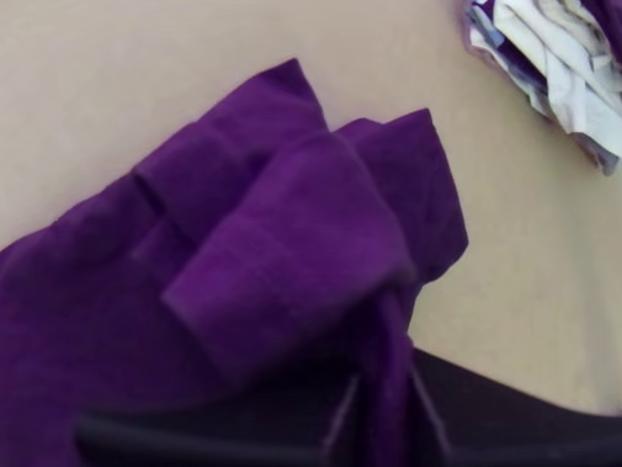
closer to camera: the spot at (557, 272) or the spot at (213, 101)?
Looks like the spot at (213, 101).
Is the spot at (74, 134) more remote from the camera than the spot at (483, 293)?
no
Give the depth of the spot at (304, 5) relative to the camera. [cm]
The camera is 33.9 cm from the spot at (304, 5).
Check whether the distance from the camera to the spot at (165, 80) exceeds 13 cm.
yes
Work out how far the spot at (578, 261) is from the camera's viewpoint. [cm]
Maybe 44.8 cm.
